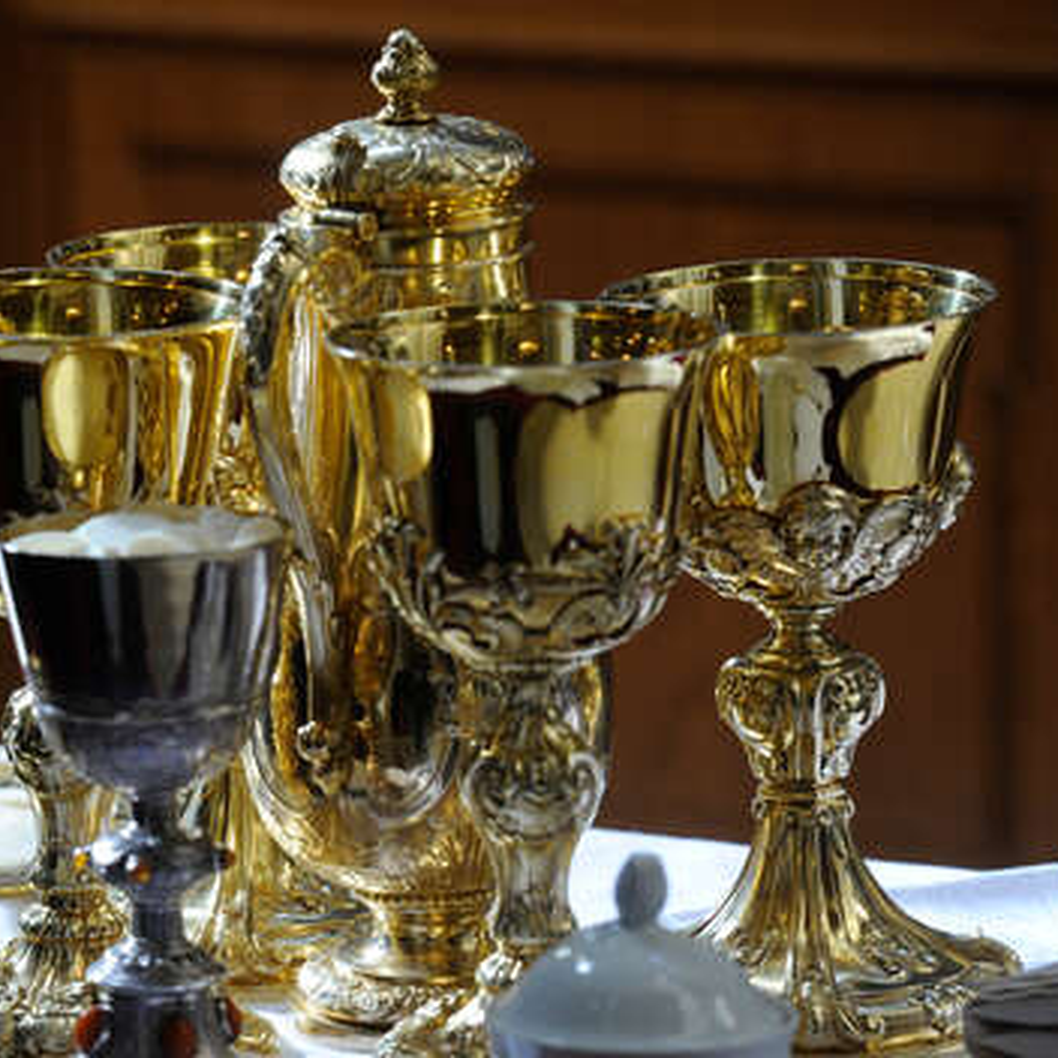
The z-distance from the camera to the metal rim of cup @ <810, 272> is 1.26 metres.
In camera coordinates, the ornate lid with finial @ <410, 151> has a depth of 1.21 metres.
The point at <620, 392> sits 1.09 metres from the camera.
The depth of the point at <431, 133> is 1.22 metres.
In this image, the depth of the point at <909, 506> is roughly 1.19 metres.
The camera sees the point at <142, 620> at a depth of 1.07 metres.
